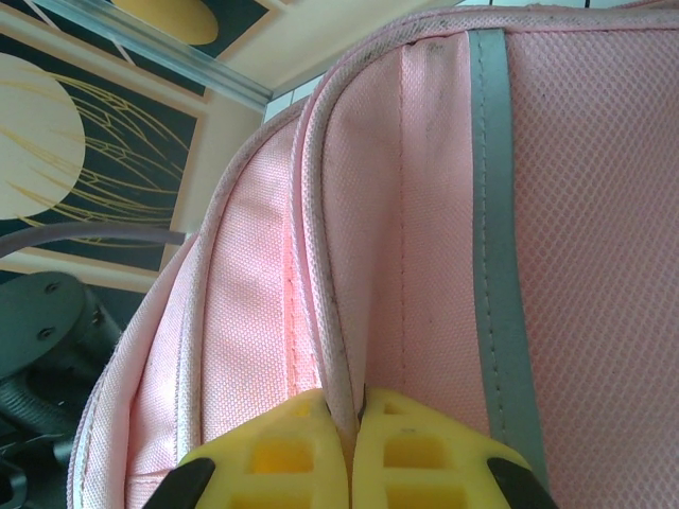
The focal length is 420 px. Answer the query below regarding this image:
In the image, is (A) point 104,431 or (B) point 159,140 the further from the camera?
(B) point 159,140

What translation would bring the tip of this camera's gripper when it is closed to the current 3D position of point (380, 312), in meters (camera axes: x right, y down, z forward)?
(0.008, -0.021, 0.012)

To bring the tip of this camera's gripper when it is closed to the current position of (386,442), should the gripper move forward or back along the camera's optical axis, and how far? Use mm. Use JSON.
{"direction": "back", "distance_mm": 25}

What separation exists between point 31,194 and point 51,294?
0.603 metres

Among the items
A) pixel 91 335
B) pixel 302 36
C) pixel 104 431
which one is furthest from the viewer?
pixel 302 36

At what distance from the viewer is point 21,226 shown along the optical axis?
25.63 inches

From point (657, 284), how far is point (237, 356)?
0.108 meters

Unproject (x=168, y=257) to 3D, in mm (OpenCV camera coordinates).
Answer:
(-320, -3, 781)

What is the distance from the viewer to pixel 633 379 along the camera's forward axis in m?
0.100

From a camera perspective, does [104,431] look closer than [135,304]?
Yes

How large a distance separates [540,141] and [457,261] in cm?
3.8

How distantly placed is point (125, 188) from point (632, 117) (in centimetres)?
78.2

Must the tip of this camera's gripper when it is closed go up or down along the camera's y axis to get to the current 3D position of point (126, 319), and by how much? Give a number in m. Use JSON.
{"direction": "down", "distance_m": 0.074}

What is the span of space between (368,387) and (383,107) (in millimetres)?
71

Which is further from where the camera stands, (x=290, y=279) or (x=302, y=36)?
(x=302, y=36)

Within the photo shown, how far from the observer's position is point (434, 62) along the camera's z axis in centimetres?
11.3

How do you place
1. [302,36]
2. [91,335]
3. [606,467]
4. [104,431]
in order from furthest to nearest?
[302,36], [91,335], [104,431], [606,467]

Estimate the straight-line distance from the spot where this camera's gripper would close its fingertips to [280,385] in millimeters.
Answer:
20

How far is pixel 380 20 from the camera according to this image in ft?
1.908

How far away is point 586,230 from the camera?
0.105 m

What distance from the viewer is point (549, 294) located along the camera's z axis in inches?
4.05

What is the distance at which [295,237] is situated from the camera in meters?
0.093

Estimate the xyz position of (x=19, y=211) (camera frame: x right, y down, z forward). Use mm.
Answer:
(-500, -74, 649)

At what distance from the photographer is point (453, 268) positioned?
106 millimetres

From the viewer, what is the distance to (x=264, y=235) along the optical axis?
0.378 feet

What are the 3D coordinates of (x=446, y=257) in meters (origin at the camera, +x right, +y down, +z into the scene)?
(0.027, 0.000, 0.107)
